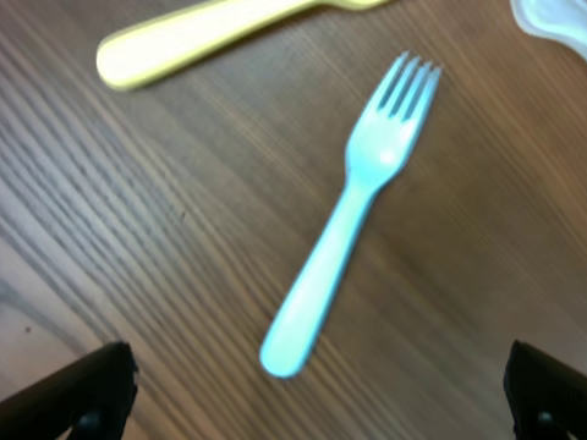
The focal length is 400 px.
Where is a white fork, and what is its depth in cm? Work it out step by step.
Pixel: (388, 127)
Edge pixels: (274, 375), (419, 61)
Size in pixels = sqrt((419 - 274)**2 + (375 - 61)**2) = 346 px
Actual size ~ 16.3 cm
Distance = focal length * actual size / size in pixels = 400 * 16.3 / 346 = 18.8 cm
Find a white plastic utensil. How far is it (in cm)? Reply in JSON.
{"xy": [572, 22], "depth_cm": 16.5}
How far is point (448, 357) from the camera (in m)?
0.196
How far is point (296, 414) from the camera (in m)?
0.205
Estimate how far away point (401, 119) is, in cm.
17.4
